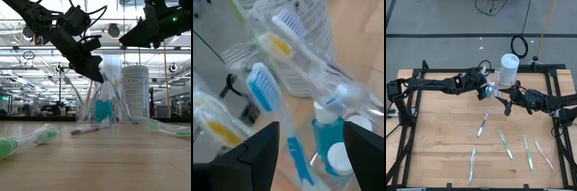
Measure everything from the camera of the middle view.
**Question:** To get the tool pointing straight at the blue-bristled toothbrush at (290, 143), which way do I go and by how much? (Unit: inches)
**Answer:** Move 0.5 inches left and 1.1 inches down to align with the blue-bristled toothbrush at (290, 143).

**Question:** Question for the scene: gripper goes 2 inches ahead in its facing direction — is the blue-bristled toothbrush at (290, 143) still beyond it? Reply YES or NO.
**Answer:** NO

